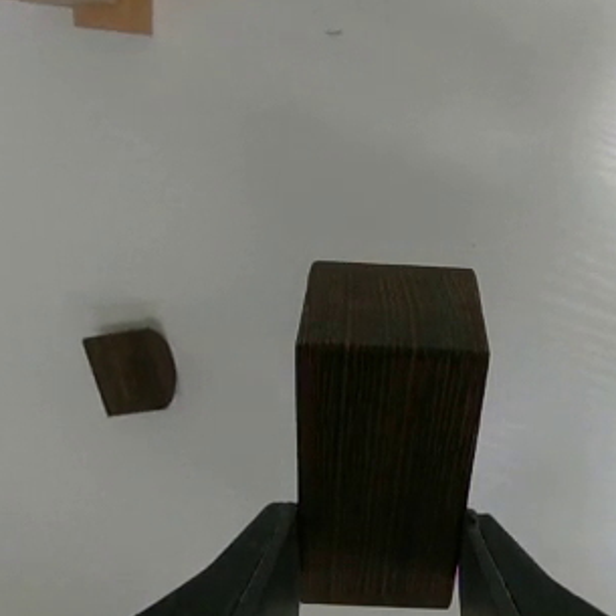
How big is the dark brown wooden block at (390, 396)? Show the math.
Physical span: about 6.3 cm
Edge pixels: (382, 604), (396, 267)
Span in pixels = sqrt((396 - 382)^2 + (604 - 267)^2) = 337 px
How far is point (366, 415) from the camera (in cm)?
12.5
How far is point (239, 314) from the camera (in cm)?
33.0
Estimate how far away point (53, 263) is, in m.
0.339
